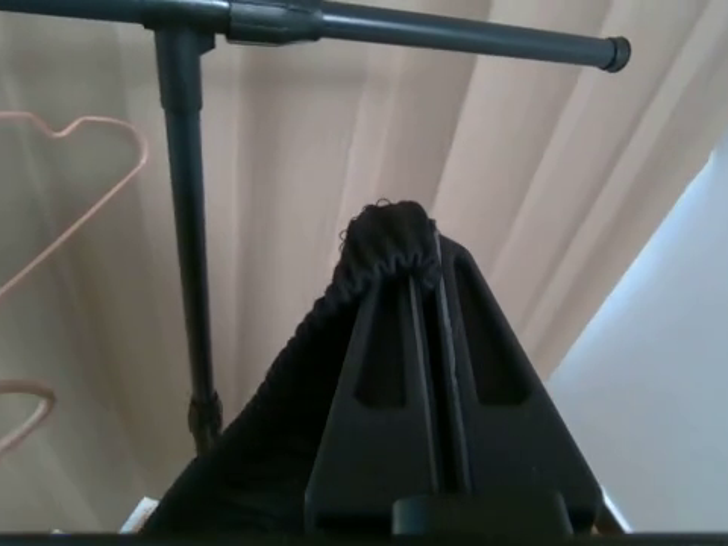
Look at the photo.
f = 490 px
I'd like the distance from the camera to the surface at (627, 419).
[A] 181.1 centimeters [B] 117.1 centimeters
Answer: [B]
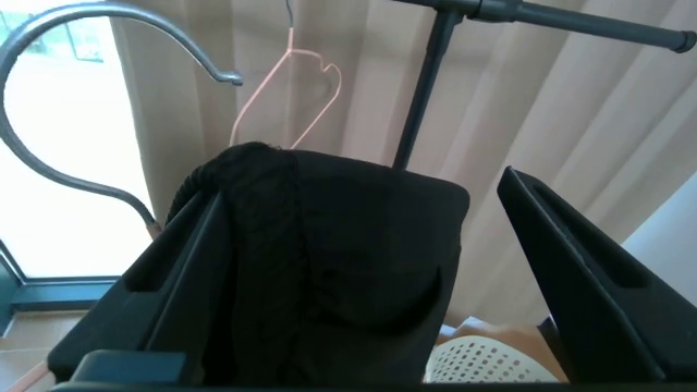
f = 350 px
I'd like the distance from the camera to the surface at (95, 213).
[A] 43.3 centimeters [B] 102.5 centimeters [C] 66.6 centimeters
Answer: [B]
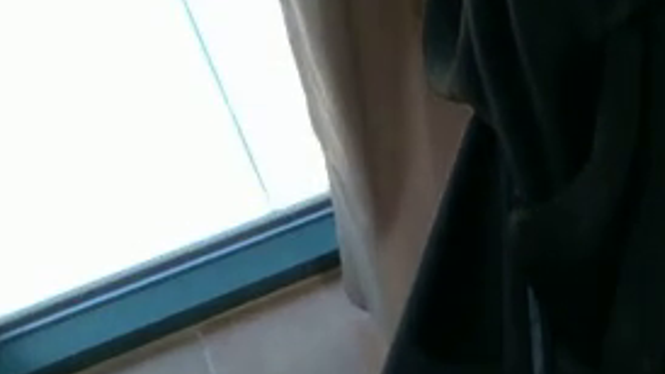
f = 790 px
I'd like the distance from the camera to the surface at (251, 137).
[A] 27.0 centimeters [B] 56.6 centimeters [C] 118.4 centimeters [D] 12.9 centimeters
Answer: [C]
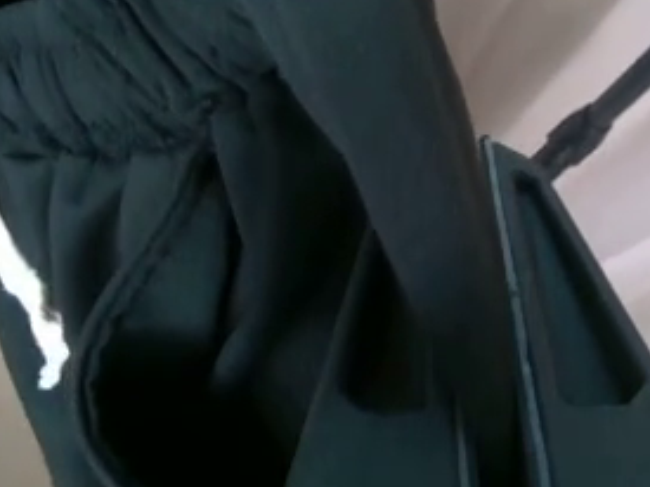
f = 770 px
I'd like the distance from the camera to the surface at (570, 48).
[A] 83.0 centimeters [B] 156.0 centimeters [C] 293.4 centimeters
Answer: [A]
